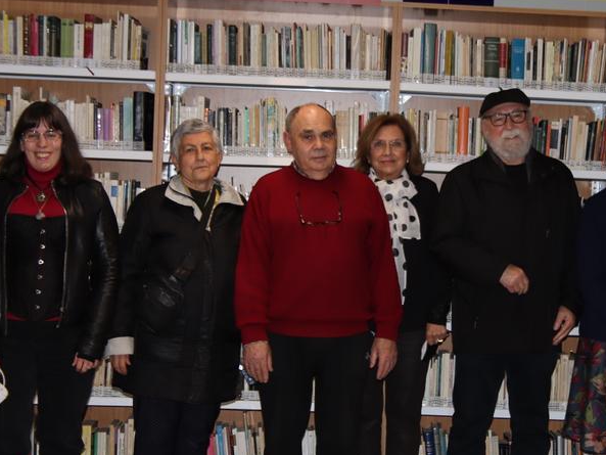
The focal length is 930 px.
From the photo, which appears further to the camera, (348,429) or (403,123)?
(403,123)

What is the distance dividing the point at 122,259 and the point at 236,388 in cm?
64

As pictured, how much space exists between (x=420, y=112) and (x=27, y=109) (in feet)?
6.59

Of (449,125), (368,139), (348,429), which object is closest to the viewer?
(348,429)

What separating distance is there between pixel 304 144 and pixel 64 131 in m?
0.87

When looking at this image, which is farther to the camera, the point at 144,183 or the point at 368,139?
the point at 144,183

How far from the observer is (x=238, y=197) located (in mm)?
3504

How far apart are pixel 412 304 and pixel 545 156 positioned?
2.62 ft

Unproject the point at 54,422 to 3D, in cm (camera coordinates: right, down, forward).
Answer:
(-86, 68, 331)

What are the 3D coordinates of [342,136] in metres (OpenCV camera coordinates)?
(0.20, -0.46, 4.70)

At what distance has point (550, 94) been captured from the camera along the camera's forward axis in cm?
450

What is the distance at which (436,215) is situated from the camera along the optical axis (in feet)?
11.9

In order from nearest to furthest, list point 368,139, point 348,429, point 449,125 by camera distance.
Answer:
1. point 348,429
2. point 368,139
3. point 449,125

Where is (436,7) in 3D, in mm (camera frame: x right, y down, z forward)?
(654, -1073, 4475)

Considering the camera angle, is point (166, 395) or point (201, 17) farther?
point (201, 17)

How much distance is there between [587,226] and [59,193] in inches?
77.2

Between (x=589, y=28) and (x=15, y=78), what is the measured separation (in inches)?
116

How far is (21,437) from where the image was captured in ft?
10.9

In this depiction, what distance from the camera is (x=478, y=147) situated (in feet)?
15.2

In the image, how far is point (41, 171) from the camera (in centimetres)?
336

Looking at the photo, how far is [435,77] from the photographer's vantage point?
4558 millimetres

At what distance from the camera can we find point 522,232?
352 cm

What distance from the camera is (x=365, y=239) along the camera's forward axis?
327 cm
